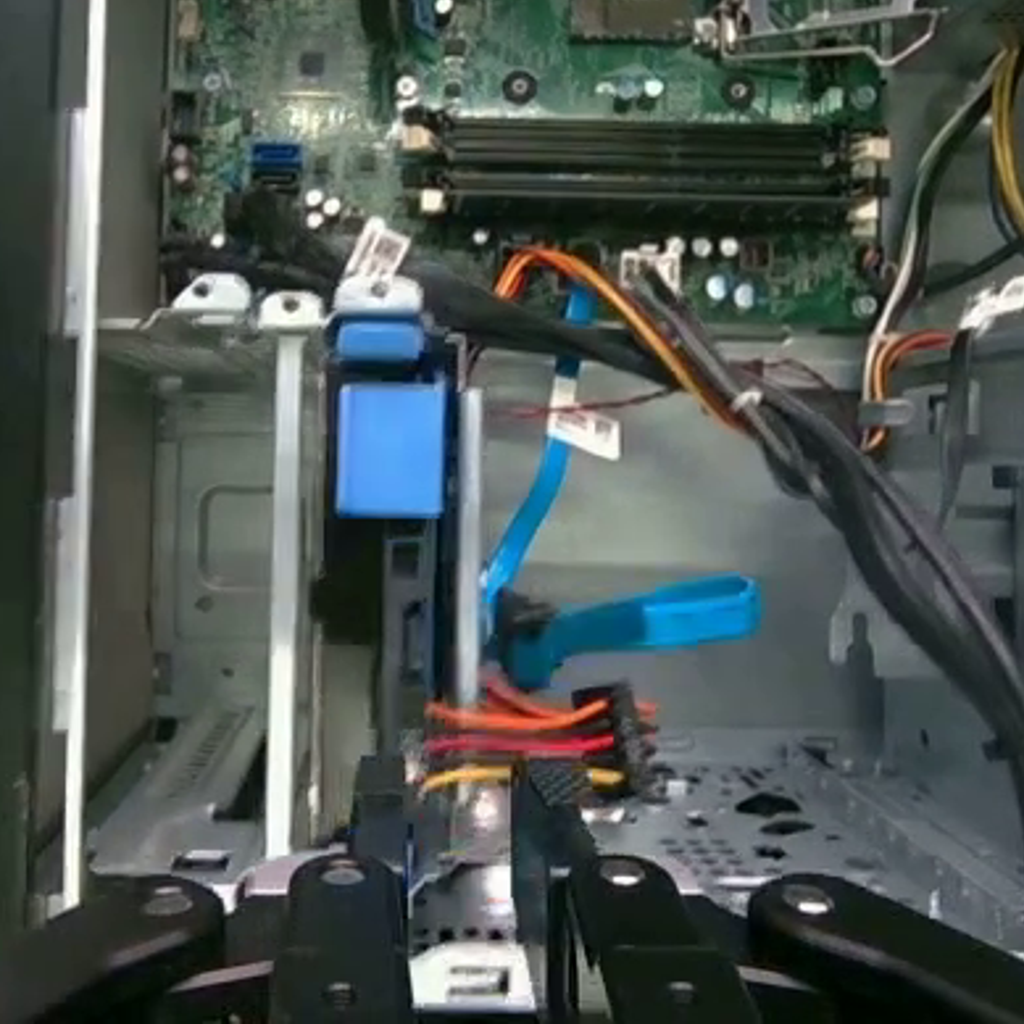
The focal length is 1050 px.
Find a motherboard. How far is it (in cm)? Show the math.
Pixel: (504, 9)
Endpoints: (175, 17), (877, 47)
Size in pixels = √((877 - 175)² + (47 - 17)²) = 703 px
Physical size ≈ 23.4 cm
Depth = focal length · physical size / size in pixels = 1050 · 23.4 / 703 = 35.0 cm
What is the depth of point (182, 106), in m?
0.351
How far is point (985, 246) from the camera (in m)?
0.364
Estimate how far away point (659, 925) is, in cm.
10.1
